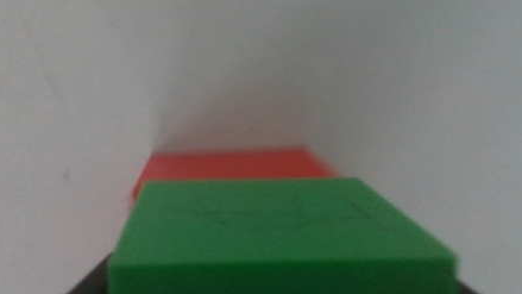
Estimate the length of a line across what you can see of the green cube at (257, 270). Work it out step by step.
True span ≈ 5.8 cm
Edges: (108, 270), (454, 270)
Span in the image = 454 - 108 = 346 px
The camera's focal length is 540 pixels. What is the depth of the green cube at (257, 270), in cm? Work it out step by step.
Depth = focal length × true span / span in the image = 540 × 5.8 / 346 = 9.1 cm
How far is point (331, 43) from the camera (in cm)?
17.1
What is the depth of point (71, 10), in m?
0.159
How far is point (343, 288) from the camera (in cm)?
8.7
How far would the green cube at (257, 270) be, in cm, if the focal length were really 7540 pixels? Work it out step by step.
Depth = focal length × true span / span in the image = 7540 × 5.8 / 346 = 126.4 cm
